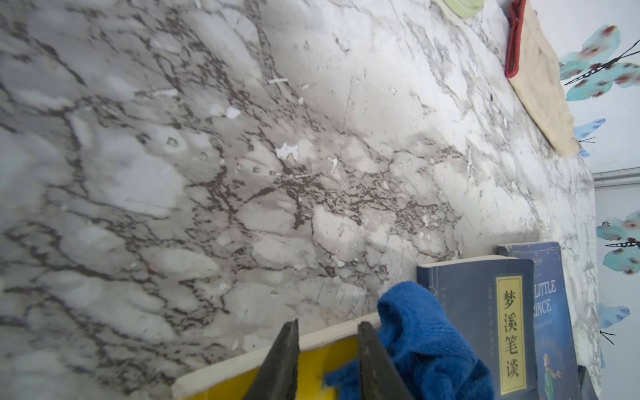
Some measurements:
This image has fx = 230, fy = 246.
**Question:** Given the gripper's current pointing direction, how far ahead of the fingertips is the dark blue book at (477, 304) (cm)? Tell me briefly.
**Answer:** Looks like 6.3cm.

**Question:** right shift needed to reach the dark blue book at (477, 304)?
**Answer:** yes

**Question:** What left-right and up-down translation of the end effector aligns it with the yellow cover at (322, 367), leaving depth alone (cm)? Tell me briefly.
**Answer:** Translate 0.0cm to the left and 1.3cm down.

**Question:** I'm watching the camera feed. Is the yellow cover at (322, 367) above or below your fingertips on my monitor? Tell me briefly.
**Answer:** In the 2D image, the yellow cover at (322, 367) is below the fingertips.

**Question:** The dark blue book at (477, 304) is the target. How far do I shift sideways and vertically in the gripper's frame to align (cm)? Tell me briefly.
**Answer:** You'd move 12.3cm to the right and 5.9cm down.

